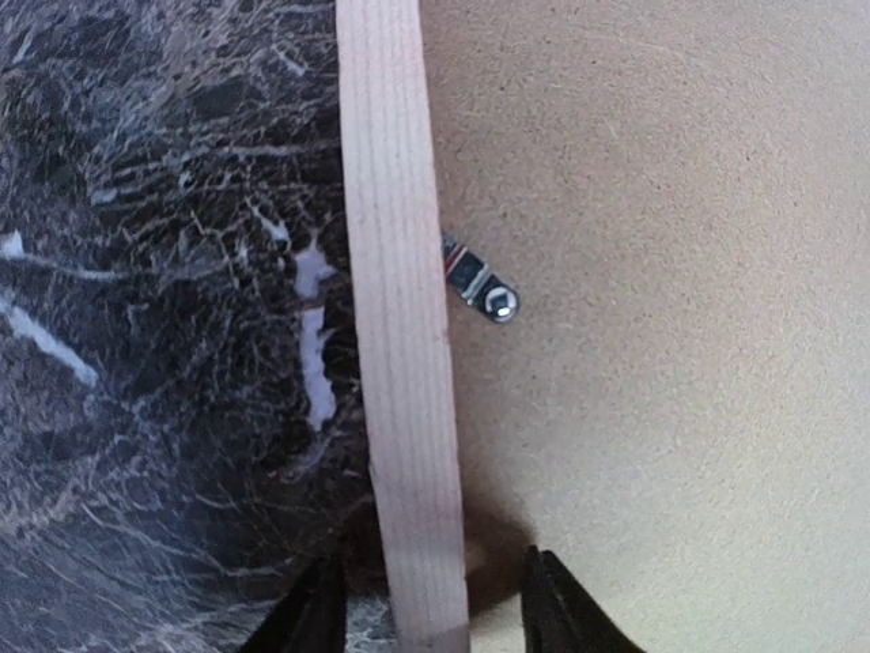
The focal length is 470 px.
claw tip to the metal clip at 479,286 distance:
64 mm
